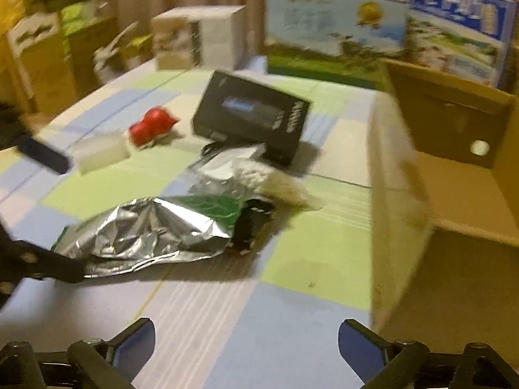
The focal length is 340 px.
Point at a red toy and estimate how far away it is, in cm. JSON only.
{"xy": [156, 124], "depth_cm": 43.0}
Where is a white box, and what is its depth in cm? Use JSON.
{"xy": [203, 37], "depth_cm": 60.0}
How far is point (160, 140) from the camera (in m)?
0.45
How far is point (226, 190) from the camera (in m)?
0.33
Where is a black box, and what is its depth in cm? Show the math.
Pixel: (238, 110)
Edges: (201, 99), (301, 134)
Size in pixels = √((301 − 201)² + (134 − 99)²) = 106 px
Physical size ≈ 12.1 cm
Depth = focal length × physical size ÷ size in pixels = 340 × 12.1 ÷ 106 = 38.8 cm
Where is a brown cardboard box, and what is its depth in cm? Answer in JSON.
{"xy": [490, 247], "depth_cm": 13.8}
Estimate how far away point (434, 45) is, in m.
0.49
